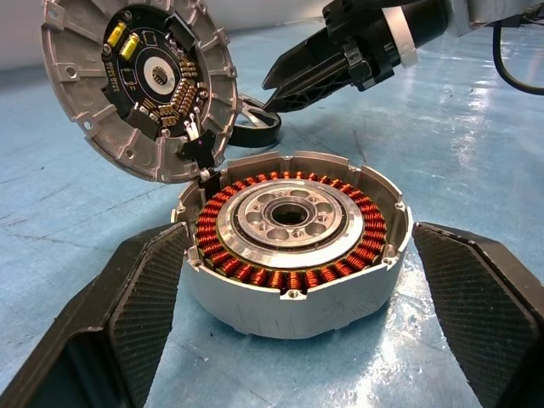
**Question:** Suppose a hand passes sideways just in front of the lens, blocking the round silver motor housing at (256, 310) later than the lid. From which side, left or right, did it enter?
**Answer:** Left

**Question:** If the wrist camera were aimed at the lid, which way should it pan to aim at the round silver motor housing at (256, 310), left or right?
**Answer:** Right

